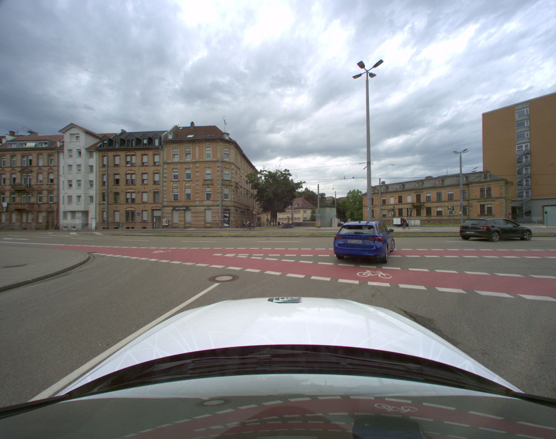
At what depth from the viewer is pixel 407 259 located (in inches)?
304

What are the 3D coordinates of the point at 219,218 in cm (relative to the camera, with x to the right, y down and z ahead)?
(-1074, 13, 3572)

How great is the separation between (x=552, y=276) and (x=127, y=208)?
4696 cm

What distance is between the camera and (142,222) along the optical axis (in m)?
36.7

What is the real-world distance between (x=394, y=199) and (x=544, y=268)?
70.1 m

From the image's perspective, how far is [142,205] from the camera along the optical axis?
36.8 metres

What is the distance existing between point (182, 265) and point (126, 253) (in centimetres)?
549

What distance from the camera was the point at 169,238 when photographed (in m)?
17.5

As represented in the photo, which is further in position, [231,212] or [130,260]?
[231,212]

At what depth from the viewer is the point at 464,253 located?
342 inches

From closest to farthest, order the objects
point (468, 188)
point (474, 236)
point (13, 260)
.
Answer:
1. point (13, 260)
2. point (474, 236)
3. point (468, 188)

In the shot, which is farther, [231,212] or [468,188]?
[468,188]

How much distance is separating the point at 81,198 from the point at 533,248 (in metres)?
55.0

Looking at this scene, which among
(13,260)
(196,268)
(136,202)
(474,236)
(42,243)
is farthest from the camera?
(136,202)

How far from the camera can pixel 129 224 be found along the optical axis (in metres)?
36.9

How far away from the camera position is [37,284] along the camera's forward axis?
5494mm

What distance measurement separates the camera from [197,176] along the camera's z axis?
3604 centimetres

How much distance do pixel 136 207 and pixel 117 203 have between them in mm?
3722

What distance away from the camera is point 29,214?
38.6m

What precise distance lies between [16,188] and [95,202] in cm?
1513

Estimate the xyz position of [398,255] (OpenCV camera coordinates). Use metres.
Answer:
(4.75, 1.51, 8.48)

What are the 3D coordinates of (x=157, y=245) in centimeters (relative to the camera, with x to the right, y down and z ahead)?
(-809, 174, 1353)

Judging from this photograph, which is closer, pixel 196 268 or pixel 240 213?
pixel 196 268
